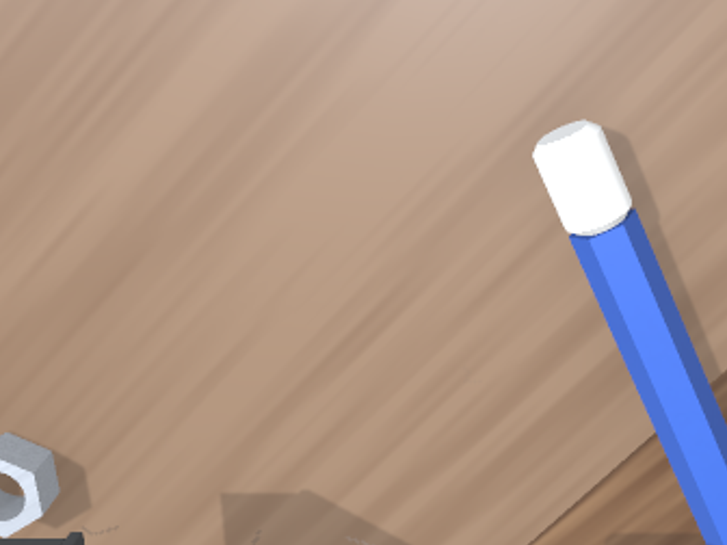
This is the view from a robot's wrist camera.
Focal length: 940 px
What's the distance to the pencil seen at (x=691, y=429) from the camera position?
100mm
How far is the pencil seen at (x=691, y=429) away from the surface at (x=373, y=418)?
36mm
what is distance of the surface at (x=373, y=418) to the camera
112mm
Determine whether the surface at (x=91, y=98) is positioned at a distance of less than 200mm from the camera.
yes
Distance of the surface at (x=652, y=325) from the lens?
96mm
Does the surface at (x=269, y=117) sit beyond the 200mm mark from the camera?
no
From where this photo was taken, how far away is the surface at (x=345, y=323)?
108mm
